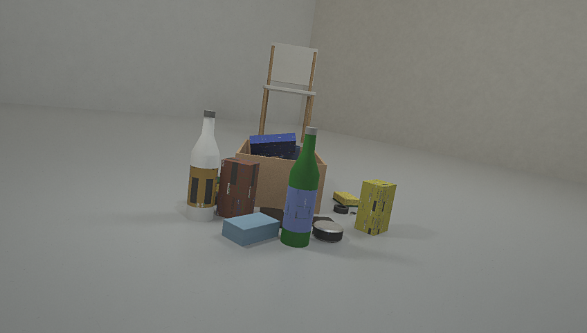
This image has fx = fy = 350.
Tell me how far into the scene the box near (237, 187) sits, measured from the camera. Give it in m. A rough figure will do.
Somewhere near 0.99 m.
Please tell me whether point (195, 168) or the sponge near (345, 199) is farther from the camera.
The sponge near (345, 199), by depth.
If I'm looking through this camera, how far away is point (264, 152) in m? A rough figure will do.
I'd say 1.36 m.
What's the depth of the can near (327, 231) in this frame in m? A rough figure will do.
I'd say 0.93 m.
Please report the distance between the lens and point (221, 182). Give it in m. A rough figure will do.
Maybe 1.00 m.
Which is farther from the spot the photo was taken from, point (369, 207) or point (356, 206)?
The farther one is point (356, 206).
